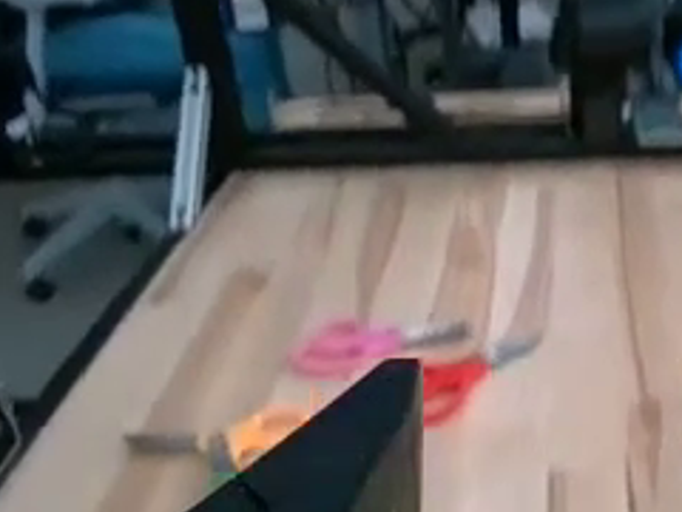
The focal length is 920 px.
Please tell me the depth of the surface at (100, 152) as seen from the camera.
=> Roughly 98.2 cm from the viewpoint.
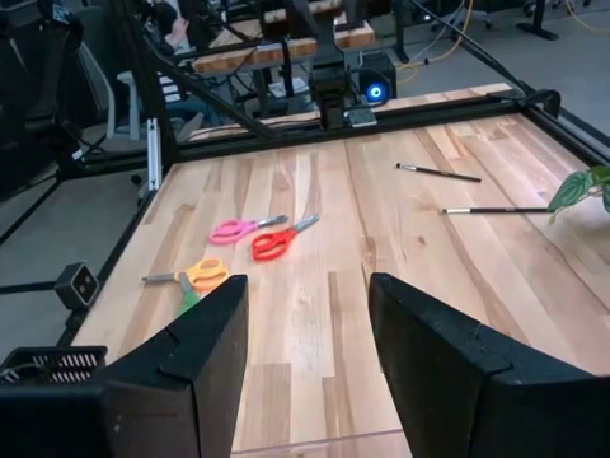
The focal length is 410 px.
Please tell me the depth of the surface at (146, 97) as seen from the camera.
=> Roughly 79.9 cm from the viewpoint.
